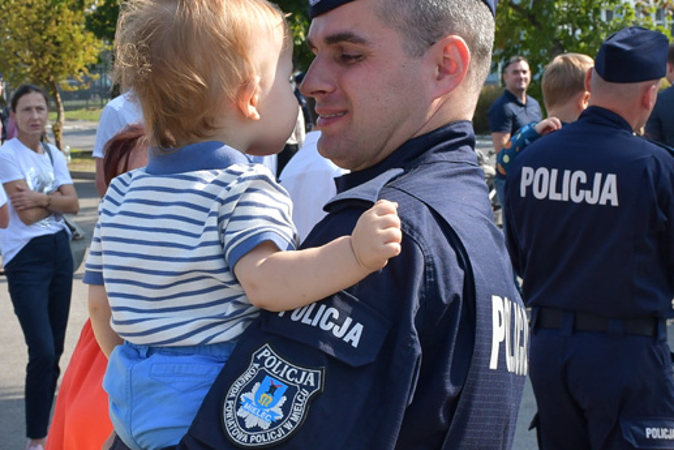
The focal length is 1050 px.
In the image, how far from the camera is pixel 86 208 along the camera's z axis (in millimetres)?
17288

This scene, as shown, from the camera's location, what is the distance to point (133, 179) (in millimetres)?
2034

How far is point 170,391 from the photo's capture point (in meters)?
1.76

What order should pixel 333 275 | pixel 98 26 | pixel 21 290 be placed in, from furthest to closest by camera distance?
pixel 98 26, pixel 21 290, pixel 333 275

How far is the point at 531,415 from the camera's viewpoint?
6657 mm

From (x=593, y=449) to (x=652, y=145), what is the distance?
3.74ft

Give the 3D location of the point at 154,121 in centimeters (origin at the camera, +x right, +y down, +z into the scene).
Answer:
(-35, -20, 201)

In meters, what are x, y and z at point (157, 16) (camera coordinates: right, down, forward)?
(-0.34, -0.40, 1.97)

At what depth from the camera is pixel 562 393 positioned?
12.4ft

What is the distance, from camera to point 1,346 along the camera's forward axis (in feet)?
28.3

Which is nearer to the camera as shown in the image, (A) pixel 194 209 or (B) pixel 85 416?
(A) pixel 194 209

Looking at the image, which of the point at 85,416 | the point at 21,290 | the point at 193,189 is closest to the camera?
the point at 193,189

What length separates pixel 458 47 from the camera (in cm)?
182

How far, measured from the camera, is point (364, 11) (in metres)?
1.79

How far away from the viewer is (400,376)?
1505 mm

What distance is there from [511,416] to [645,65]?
9.09 feet

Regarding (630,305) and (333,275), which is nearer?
(333,275)

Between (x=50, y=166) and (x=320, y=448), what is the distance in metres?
5.29

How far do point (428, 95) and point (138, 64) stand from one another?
56 centimetres

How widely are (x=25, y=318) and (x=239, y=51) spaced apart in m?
4.31

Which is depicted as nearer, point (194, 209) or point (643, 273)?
point (194, 209)

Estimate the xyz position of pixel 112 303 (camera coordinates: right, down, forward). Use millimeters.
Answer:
(-413, 144, 1922)

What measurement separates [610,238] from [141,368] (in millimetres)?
2371
